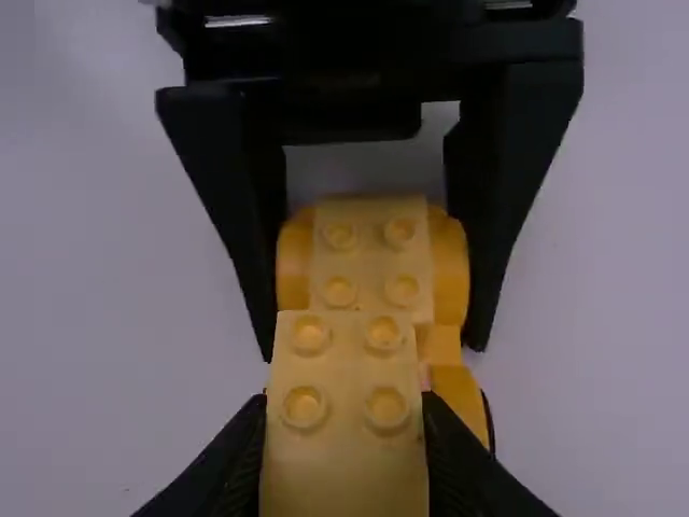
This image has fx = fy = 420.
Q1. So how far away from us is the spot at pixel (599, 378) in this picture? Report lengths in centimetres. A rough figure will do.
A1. 13 cm

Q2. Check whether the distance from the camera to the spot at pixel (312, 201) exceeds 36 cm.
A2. No

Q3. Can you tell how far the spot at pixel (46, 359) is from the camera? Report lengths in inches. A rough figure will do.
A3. 6 in

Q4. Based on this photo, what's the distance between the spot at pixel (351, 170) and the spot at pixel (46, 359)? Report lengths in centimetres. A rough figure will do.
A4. 13 cm

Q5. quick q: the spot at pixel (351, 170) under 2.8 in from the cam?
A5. No

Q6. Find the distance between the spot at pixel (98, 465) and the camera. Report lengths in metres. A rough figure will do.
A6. 0.13 m

